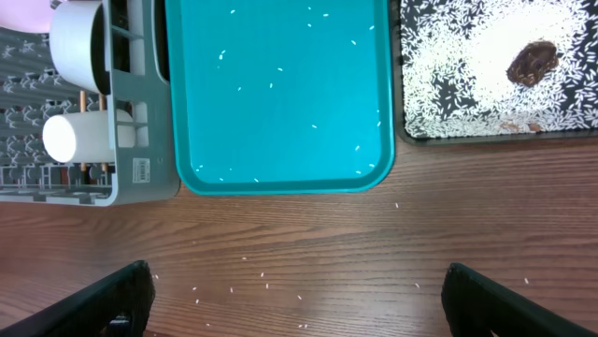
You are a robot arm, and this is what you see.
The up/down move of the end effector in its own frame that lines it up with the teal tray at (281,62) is 3.2 centimetres up.
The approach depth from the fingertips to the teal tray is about 33.5 centimetres.
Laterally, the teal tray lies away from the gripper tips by 2.1 centimetres to the left.
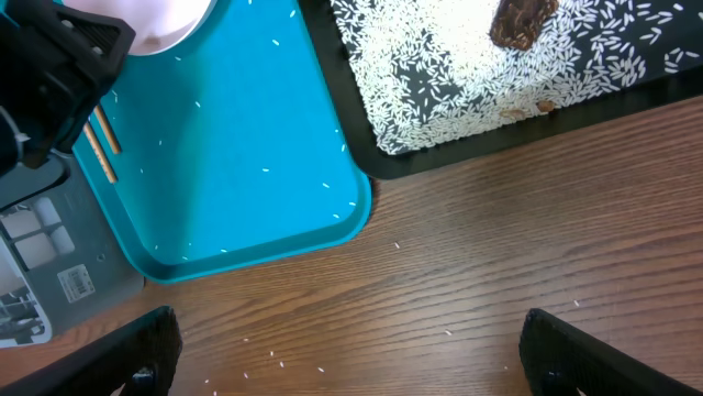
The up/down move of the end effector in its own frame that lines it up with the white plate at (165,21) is 8.2 centimetres up.
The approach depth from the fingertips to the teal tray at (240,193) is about 23.9 centimetres.
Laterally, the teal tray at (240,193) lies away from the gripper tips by 10.5 centimetres to the left.
